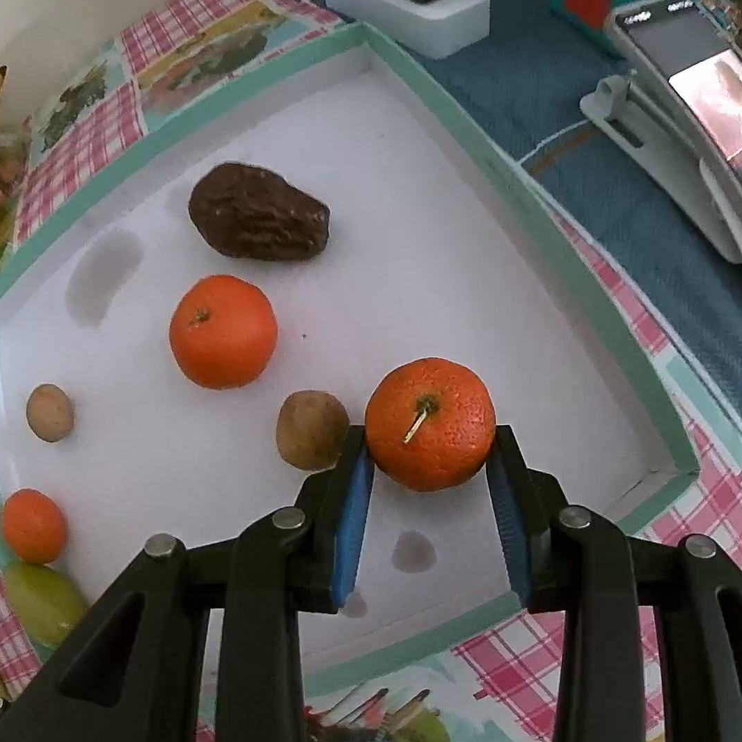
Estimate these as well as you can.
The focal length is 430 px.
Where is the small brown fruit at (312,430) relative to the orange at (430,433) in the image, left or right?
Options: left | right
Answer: left
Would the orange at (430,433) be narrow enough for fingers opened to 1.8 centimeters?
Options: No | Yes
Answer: No
